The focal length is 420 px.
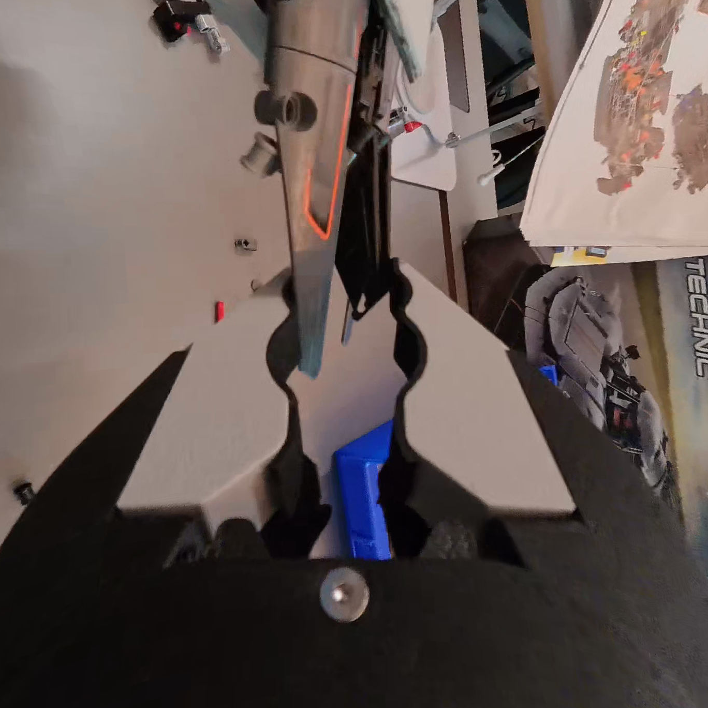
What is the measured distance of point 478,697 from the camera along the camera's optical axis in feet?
0.15

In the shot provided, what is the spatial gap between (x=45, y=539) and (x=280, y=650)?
3.8 centimetres

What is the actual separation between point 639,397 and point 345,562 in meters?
0.51

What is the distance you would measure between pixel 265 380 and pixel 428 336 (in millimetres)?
38

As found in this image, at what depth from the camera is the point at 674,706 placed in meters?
0.05

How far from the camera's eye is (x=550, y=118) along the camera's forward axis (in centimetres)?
34.5

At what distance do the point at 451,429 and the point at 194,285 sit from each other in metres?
0.24

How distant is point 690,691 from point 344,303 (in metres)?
0.34

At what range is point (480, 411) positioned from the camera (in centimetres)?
8.1

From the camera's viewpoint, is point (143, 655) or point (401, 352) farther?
point (401, 352)

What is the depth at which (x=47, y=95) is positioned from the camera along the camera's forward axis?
8.04 inches

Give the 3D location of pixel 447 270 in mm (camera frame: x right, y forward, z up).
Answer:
(119, 519, 111)

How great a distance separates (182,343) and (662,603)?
0.26m

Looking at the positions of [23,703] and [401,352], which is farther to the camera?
[401,352]

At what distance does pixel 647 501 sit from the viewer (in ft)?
0.22

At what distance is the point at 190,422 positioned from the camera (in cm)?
7.7

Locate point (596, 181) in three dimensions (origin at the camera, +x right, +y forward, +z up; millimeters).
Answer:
(217, 359, 157)

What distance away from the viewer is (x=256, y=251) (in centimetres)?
30.6

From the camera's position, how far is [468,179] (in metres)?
0.56

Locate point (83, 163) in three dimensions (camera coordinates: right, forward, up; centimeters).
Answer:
(-15.1, 21.9, 10.8)
